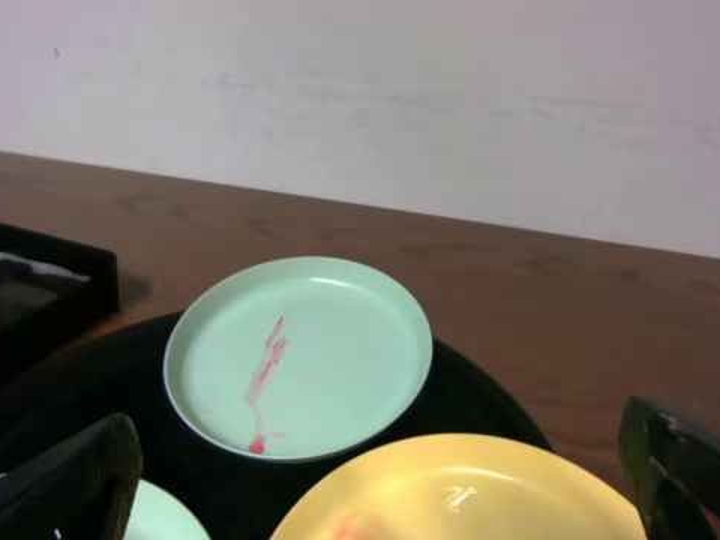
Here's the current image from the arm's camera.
Question: Is pixel (x=171, y=432) nearer the camera than pixel (x=644, y=303) is?
1. No 2. Yes
Answer: 2. Yes

Question: If I'm looking through this camera, how far away is pixel (x=273, y=93)?
1. 1.289 m 2. 2.770 m 3. 0.600 m
Answer: 3. 0.600 m

Question: What's the distance between pixel (x=432, y=231) and pixel (x=263, y=435)?
1. 0.081 m 2. 0.039 m 3. 0.344 m 4. 0.167 m
Answer: 3. 0.344 m

